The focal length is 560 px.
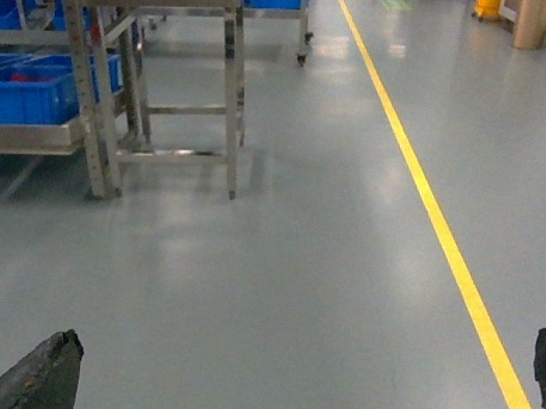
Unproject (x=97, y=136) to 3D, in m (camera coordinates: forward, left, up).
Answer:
(2.145, 0.668, 0.258)

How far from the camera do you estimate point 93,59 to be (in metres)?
2.252

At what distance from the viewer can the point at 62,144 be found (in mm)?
1999

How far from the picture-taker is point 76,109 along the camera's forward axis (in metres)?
2.190

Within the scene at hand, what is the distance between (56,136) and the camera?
1983 mm

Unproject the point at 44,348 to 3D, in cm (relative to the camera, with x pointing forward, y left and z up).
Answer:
(8.9, 3.7, -2.3)

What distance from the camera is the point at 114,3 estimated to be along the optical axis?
6.309ft

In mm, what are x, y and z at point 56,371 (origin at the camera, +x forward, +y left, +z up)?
(86, 34, -26)

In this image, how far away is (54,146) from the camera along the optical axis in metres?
1.997

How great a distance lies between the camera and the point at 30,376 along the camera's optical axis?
0.267ft

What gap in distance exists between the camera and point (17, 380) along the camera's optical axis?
0.265 feet

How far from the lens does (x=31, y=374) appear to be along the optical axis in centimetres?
8.2
